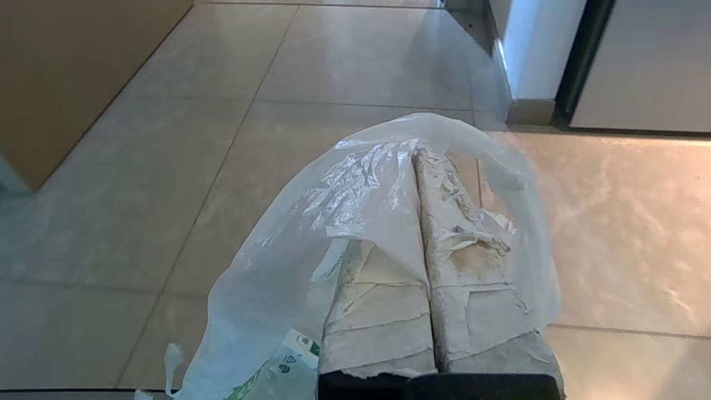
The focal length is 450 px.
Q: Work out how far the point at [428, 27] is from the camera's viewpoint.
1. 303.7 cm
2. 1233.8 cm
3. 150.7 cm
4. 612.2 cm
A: 3
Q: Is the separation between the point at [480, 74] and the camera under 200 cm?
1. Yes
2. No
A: 1
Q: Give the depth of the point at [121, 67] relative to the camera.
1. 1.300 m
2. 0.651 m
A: 1
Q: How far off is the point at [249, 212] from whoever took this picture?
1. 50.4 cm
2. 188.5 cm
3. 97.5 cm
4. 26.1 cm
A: 3
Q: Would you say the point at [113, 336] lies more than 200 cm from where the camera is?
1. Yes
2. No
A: 2
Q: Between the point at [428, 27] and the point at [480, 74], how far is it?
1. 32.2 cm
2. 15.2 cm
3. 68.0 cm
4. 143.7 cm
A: 1
